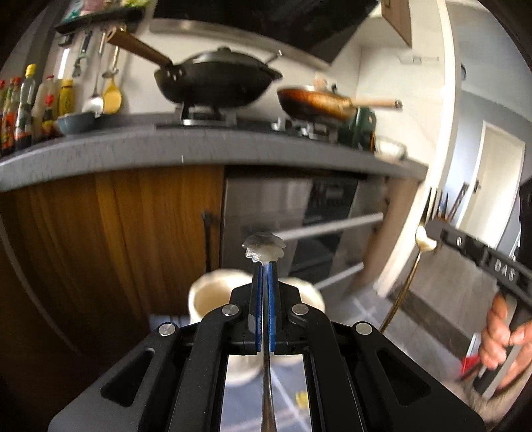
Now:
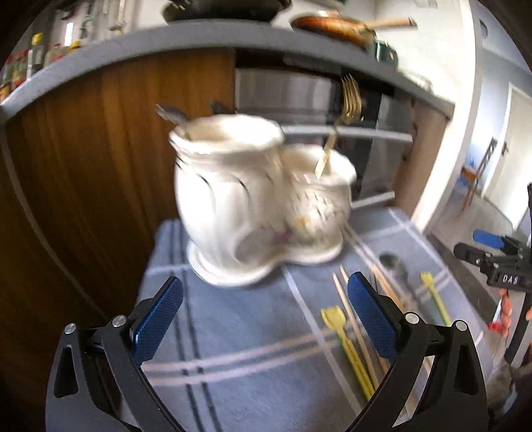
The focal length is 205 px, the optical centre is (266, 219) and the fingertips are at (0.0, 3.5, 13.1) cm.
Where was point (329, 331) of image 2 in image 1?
[301, 407]
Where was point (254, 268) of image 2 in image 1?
[247, 370]
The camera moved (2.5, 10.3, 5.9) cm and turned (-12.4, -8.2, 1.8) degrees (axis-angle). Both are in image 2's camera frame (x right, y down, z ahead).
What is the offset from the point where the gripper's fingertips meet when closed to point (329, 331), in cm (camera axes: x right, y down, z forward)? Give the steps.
Match in image 1: (301, 407)
Lens distortion: too large to triangulate
Depth by eye ≈ 17.3 cm
Right of the camera ≈ 6.2 cm
Down from the camera ≈ 11.0 cm
Offset = (right, down, depth) - fingertips = (6.2, 11.0, 17.3) - (0.0, 3.5, 13.1) = (6.2, 7.5, 4.2) cm
Between the fingers? no
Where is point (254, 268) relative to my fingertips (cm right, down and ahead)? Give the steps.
Match in image 1: (247, 370)
Lens distortion: too large to triangulate
Depth by eye ≈ 19.9 cm
Right of the camera ≈ -1.1 cm
Down from the camera ≈ 4.9 cm
Offset = (right, down, depth) - fingertips = (-1.1, 4.9, 19.9) - (0.0, 3.5, 13.1) = (-1.1, 1.4, 6.8) cm
Between the fingers? no
